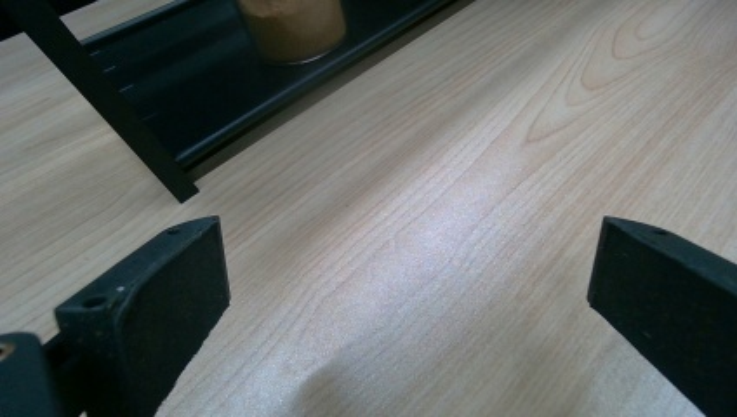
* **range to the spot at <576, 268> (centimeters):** 11.7
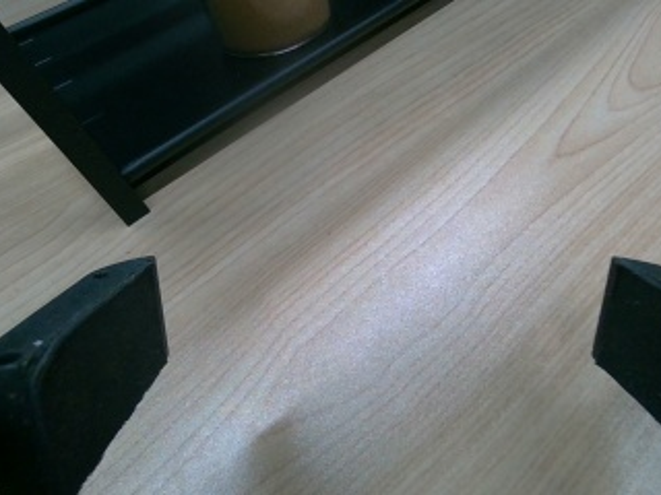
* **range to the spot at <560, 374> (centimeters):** 10.6
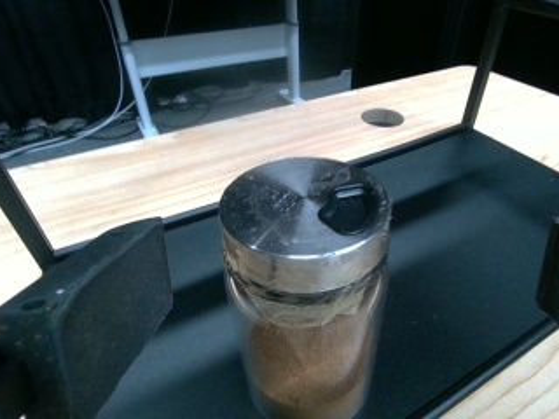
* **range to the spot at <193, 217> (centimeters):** 28.6
